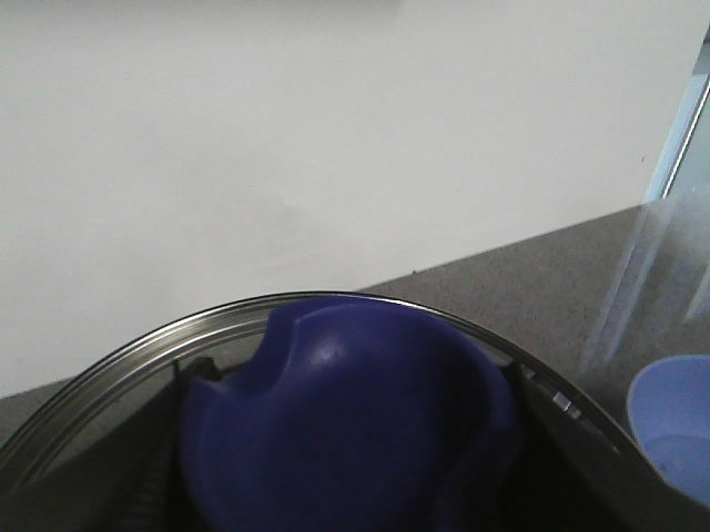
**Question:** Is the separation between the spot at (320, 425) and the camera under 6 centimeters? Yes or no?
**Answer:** No.

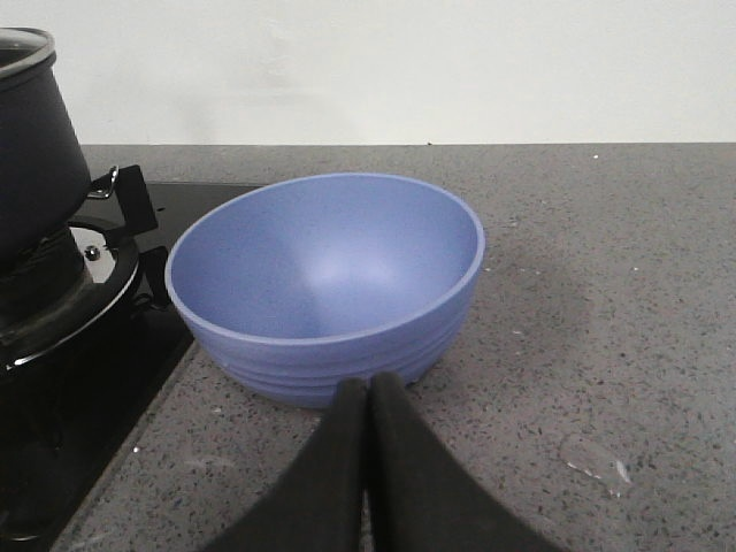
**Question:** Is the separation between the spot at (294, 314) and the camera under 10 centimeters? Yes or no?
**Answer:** No.

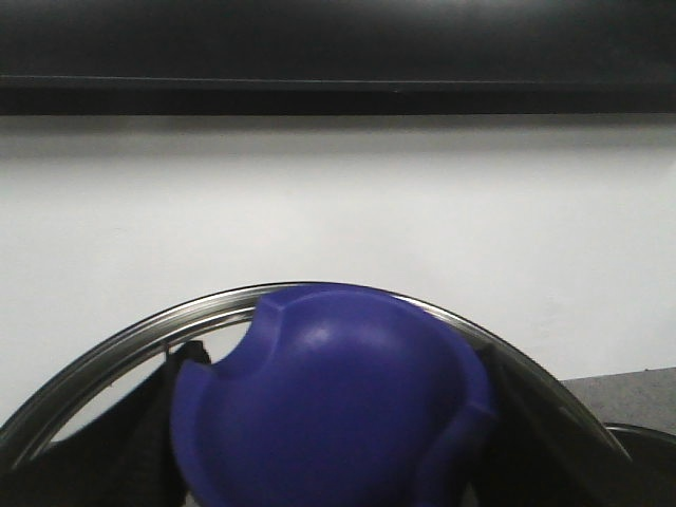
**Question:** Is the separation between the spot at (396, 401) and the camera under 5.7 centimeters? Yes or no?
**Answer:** No.

